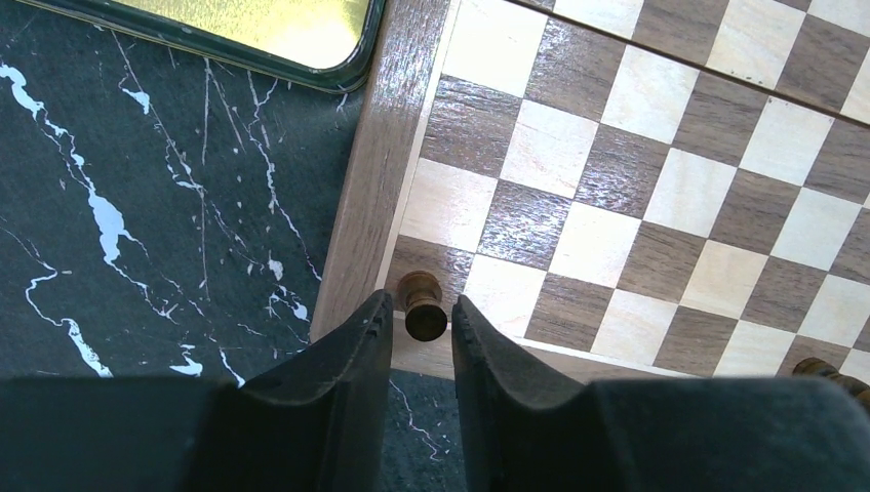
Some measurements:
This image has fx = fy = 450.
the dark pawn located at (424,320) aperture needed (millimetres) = 14
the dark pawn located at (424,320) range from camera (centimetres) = 14.4
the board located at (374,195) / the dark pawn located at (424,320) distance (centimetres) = 5.0
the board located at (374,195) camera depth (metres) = 0.162
